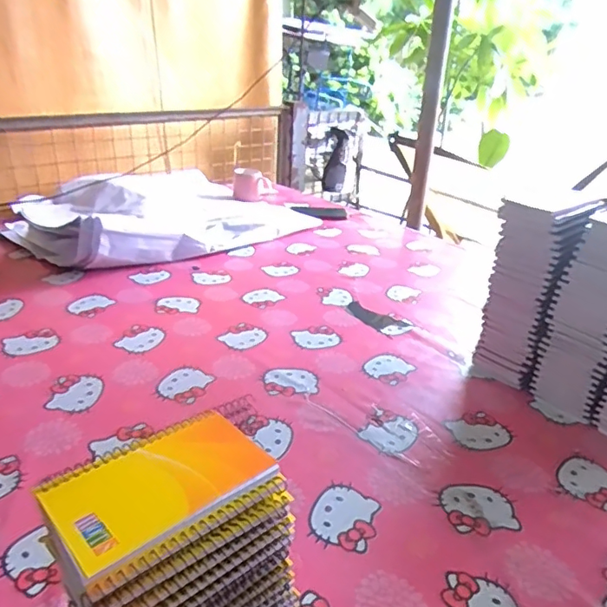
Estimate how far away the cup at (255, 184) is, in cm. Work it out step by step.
Endpoints: (232, 190), (277, 190)
True span ≈ 13.8 cm
Apparent span = 277 − 232 = 45 px
Focal length ≈ 530 px
Distance = focal length × true span / apparent span = 530 × 13.8 / 45 = 162.5 cm
